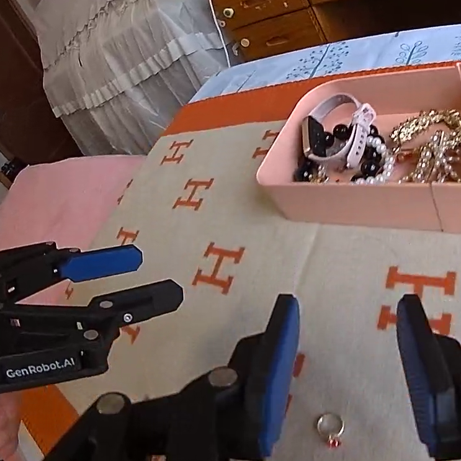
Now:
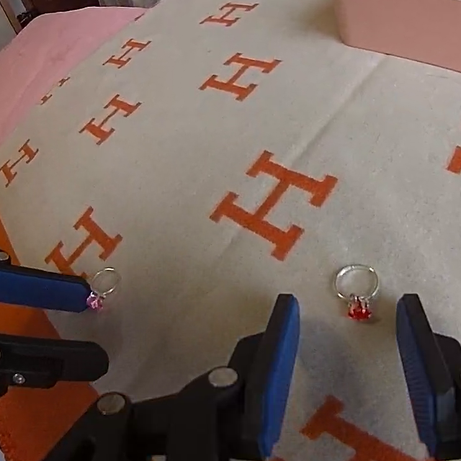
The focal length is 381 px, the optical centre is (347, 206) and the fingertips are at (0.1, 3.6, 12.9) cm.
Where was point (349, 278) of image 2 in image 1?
[325, 423]
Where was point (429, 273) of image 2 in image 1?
[374, 412]
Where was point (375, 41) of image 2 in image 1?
[309, 215]
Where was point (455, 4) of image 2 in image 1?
[352, 189]
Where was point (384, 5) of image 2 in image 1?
[304, 194]
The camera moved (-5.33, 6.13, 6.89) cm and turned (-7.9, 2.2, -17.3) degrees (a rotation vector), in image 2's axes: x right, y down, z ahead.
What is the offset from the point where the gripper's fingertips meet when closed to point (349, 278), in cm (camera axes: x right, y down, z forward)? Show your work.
Match in image 1: (325, 423)
Lens distortion: too large to triangulate
Estimated depth ≈ 14.0 cm
Right of the camera = (x - centre x) * depth / focal length = (349 - 347) * 14.0 / 381 = 0.1 cm
Down from the camera = (y - centre y) * depth / focal length = (278 - 206) * 14.0 / 381 = 2.6 cm
From the fingertips = (right, down, depth) - fingertips = (0.1, 2.6, 14.0) - (0.1, 3.6, 12.9) = (0.0, -1.0, 1.1) cm
Between the fingers? maybe
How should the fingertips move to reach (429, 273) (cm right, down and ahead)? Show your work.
Match in image 1: (374, 412)
Lens distortion: noticeable, but triangulation still works here
Without the rotation = (374, 412) rotated by (7.9, -2.2, 17.3) degrees = (307, 346)
Shift in x = 307 - 429 = -122 px
Pixels from centre = 307 - 347 = -40 px
Depth = (focal length * move right - pixels from centre * move ahead) / shift = (381 * (-5.33) - (-40) * 6.89) / (-122) = (-2030.73 - (-275.6)) / (-122) = -1755.13 / (-122) = 14.4 cm
Right of the camera ≈ 3.2 cm
Down from the camera ≈ 2.6 cm
From the fingertips = (right, down, depth) - fingertips = (3.2, 2.6, 14.4) - (0.1, 3.6, 12.9) = (3.1, -1.0, 1.5) cm
Between the fingers? no
